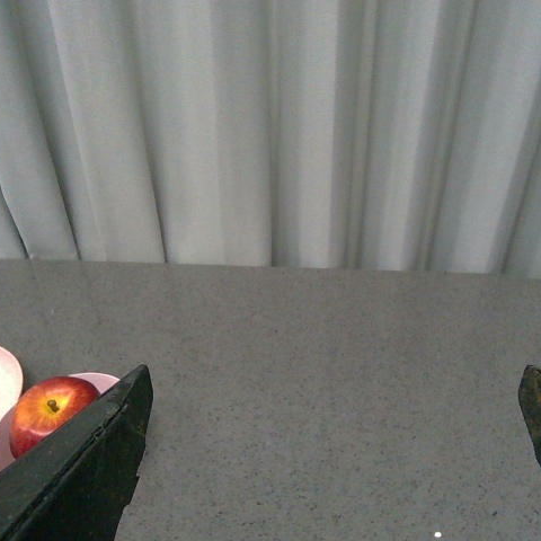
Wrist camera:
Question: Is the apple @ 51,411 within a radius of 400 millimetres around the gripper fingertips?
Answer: Yes

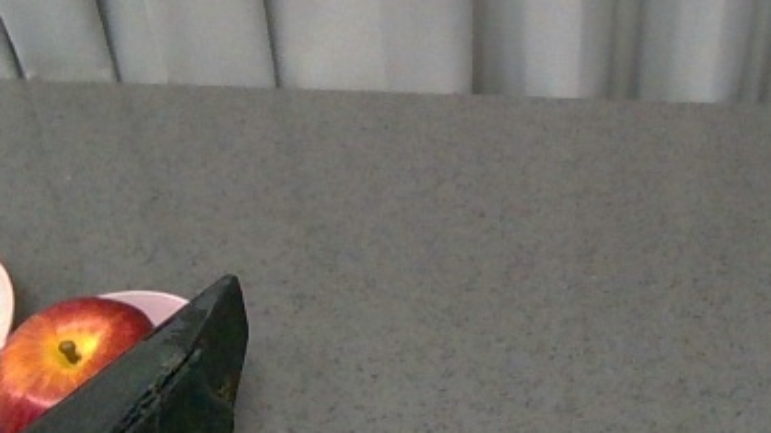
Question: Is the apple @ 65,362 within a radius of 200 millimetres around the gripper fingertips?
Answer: No

